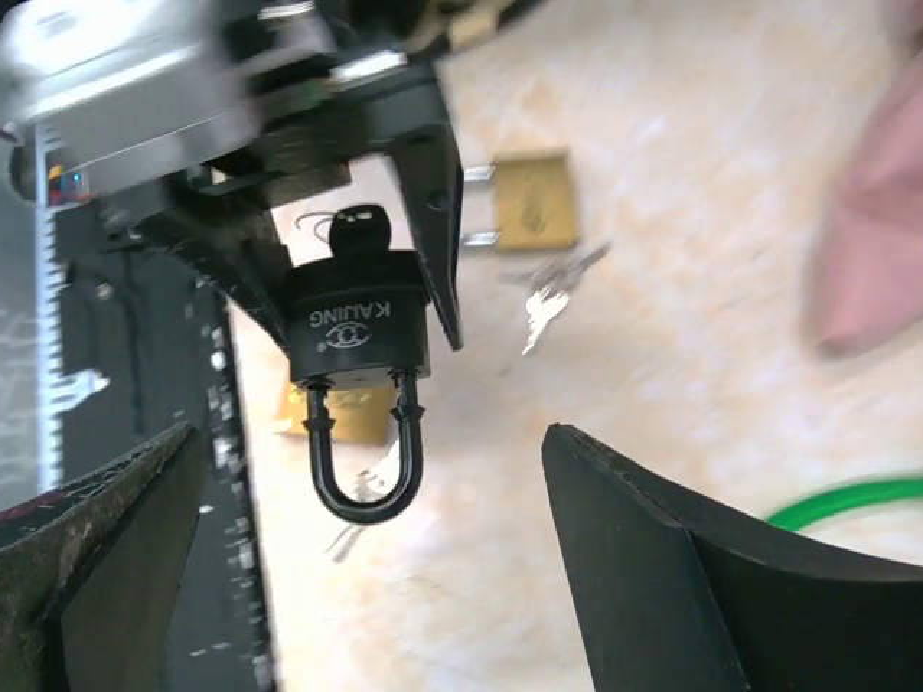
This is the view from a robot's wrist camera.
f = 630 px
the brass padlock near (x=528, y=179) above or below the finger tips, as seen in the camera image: Above.
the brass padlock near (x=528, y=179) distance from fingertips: 303mm.
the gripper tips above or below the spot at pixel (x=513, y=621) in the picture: Above.
